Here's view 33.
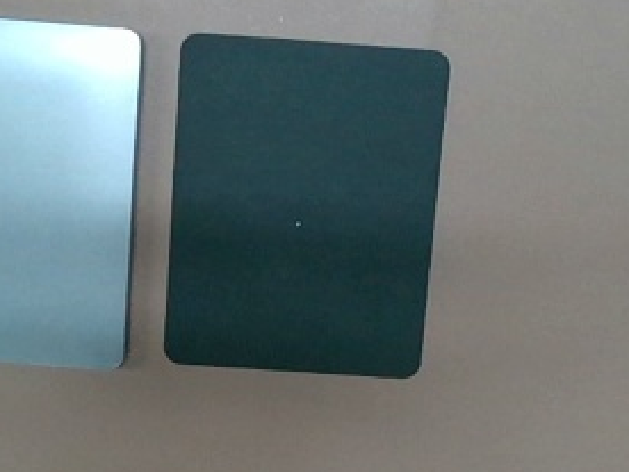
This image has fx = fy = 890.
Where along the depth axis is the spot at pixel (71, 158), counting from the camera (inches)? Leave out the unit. 20.6
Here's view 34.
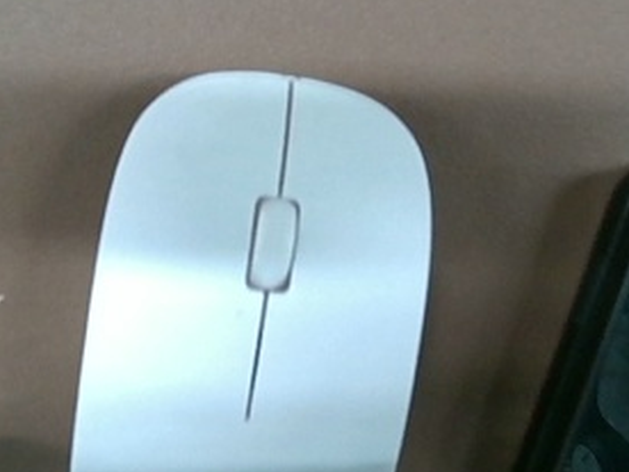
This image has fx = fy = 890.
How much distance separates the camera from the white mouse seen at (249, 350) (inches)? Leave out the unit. 6.2
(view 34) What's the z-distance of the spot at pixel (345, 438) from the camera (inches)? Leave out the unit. 6.5
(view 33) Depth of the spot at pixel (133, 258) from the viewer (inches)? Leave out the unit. 21.6
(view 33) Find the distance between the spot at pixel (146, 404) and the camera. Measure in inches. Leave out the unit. 22.4
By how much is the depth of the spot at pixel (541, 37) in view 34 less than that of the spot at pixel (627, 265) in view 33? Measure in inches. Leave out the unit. 15.8
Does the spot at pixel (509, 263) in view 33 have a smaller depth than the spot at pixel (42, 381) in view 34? No.
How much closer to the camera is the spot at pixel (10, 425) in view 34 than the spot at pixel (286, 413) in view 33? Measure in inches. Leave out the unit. 15.7
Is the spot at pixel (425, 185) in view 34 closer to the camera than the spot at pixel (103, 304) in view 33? Yes.
